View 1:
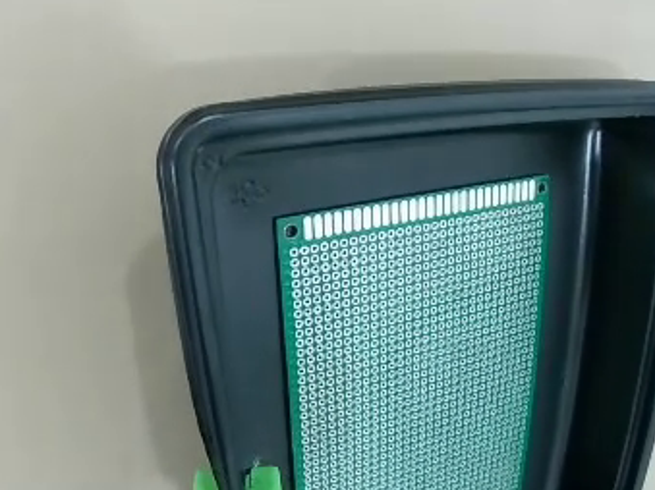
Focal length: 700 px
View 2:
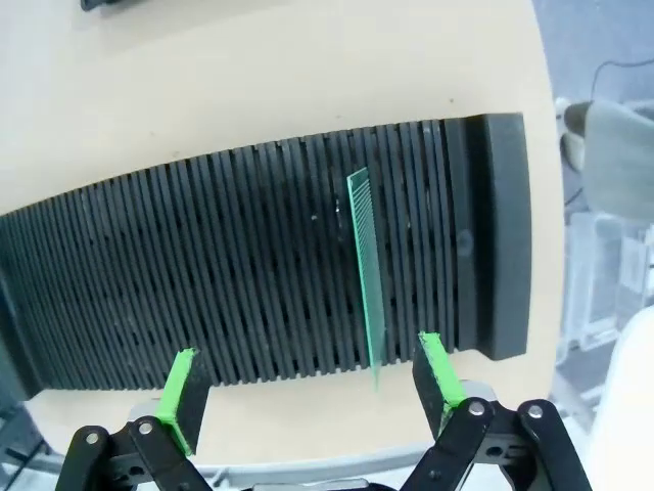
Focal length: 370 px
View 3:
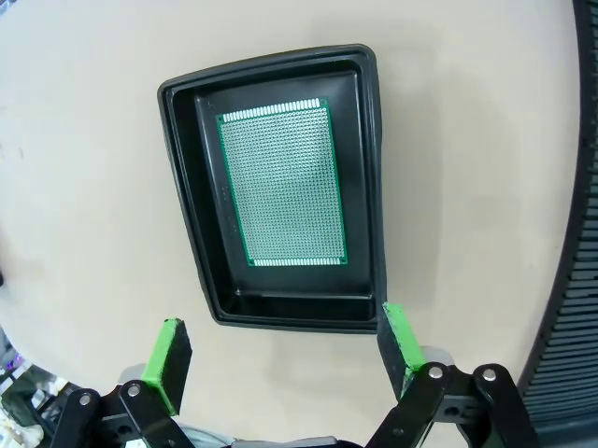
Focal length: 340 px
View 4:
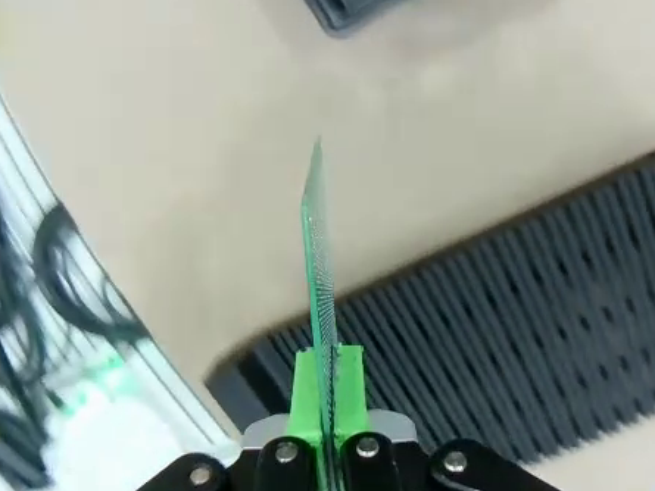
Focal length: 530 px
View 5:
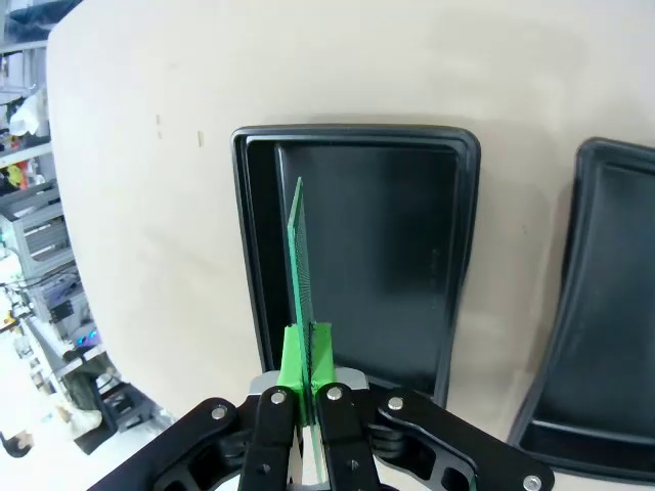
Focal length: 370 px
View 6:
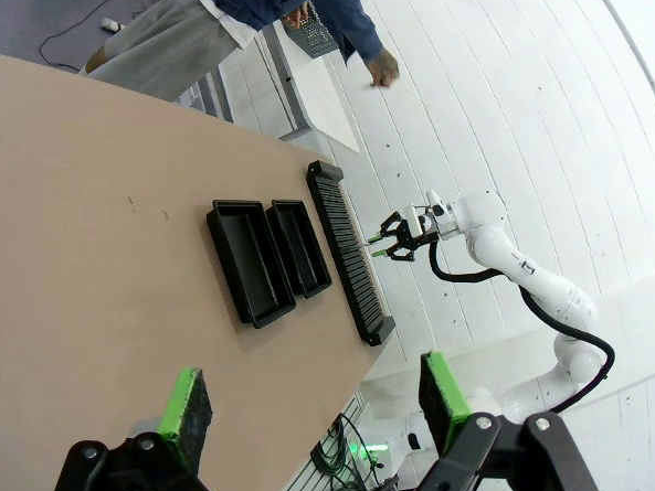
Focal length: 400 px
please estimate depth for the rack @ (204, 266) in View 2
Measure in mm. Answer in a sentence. The picture puts the rack @ (204, 266) in View 2 at a depth of 255 millimetres.
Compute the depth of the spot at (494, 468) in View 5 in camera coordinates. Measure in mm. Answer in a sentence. The spot at (494, 468) in View 5 lies at roughly 71 millimetres from the camera.
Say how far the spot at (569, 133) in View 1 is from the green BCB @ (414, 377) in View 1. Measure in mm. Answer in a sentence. The real-world distance between the spot at (569, 133) in View 1 and the green BCB @ (414, 377) in View 1 is approximately 72 millimetres.
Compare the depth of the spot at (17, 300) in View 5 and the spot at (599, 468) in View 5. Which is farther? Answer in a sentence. In terms of distance to the camera, between the spot at (17, 300) in View 5 and the spot at (599, 468) in View 5 the larger belongs to the spot at (17, 300) in View 5.
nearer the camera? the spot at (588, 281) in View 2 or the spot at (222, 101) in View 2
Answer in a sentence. In the depth comparison of the spot at (588, 281) in View 2 and the spot at (222, 101) in View 2, the closer one is the spot at (222, 101) in View 2.
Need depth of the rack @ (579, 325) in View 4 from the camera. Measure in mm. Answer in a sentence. The rack @ (579, 325) in View 4 lies at roughly 309 millimetres from the camera.
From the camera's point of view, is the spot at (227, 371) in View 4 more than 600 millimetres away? No.
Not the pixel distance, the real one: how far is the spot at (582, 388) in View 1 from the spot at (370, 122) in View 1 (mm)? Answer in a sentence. The estimated distance from the spot at (370, 122) in View 1 to the spot at (582, 388) in View 1 is 112 millimetres.
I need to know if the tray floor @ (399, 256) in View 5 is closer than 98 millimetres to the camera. No.
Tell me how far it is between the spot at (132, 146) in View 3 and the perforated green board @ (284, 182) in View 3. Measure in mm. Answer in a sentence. Between the spot at (132, 146) in View 3 and the perforated green board @ (284, 182) in View 3, the distance is 135 millimetres.
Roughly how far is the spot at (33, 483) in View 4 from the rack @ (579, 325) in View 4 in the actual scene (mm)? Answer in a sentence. The spot at (33, 483) in View 4 and the rack @ (579, 325) in View 4 sit about 806 millimetres from each other.
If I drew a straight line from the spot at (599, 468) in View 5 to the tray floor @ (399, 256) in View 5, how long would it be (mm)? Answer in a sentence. A straight line from the spot at (599, 468) in View 5 to the tray floor @ (399, 256) in View 5 would be 191 millimetres long.
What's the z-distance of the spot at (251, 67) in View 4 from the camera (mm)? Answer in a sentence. The distance from the camera to the spot at (251, 67) in View 4 is 309 millimetres.
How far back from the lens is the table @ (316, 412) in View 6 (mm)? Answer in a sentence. The distance from the camera to the table @ (316, 412) in View 6 is 644 millimetres.
